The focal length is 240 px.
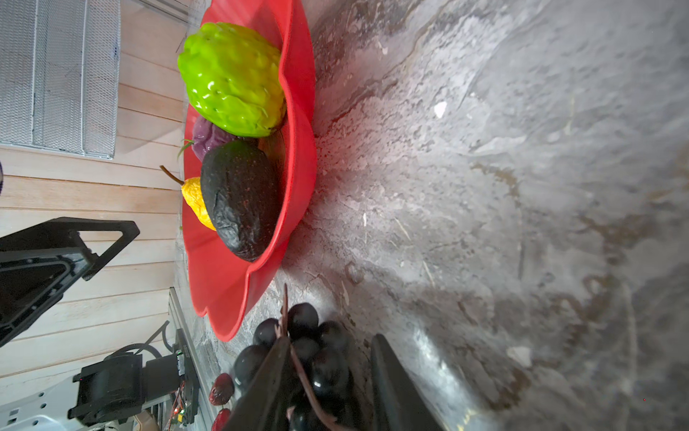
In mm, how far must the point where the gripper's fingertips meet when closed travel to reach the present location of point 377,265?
45

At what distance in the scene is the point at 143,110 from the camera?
25.58 inches

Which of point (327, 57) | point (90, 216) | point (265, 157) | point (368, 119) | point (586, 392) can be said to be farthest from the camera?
point (90, 216)

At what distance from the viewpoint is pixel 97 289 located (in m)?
0.634

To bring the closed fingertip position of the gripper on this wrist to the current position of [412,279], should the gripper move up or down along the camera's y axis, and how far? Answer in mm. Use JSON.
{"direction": "up", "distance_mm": 22}

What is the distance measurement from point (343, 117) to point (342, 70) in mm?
28

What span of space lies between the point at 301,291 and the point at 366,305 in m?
0.062

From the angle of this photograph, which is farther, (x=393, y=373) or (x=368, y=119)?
(x=368, y=119)

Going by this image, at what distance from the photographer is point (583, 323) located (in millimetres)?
66

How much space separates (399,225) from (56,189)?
81.4cm

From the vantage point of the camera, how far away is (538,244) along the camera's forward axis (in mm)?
74

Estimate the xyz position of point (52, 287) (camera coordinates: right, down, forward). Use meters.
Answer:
(-0.210, 0.055, 0.183)

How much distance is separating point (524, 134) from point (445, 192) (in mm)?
30

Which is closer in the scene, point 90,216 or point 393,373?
point 393,373

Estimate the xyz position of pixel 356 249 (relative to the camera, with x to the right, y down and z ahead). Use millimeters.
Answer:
(16, 20, 132)

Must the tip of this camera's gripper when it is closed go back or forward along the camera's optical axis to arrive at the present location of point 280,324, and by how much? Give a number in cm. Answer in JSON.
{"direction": "forward", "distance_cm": 2.6}

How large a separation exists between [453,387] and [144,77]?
866 millimetres

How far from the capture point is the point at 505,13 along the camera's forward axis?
3.24 inches

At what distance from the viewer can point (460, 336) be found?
3.54 inches

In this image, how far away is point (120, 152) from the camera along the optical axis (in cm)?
63.0

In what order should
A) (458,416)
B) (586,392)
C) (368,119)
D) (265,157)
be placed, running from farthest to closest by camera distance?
1. (265,157)
2. (368,119)
3. (458,416)
4. (586,392)

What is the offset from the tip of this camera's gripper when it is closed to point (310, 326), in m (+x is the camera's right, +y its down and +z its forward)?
(-0.008, 0.006, 0.031)

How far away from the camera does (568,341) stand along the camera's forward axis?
0.223 ft

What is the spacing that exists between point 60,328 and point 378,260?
88.0 cm

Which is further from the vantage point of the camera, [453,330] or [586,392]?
[453,330]

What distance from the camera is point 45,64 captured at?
1.550 feet

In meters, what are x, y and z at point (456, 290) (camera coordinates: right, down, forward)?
(0.049, 0.028, 0.092)
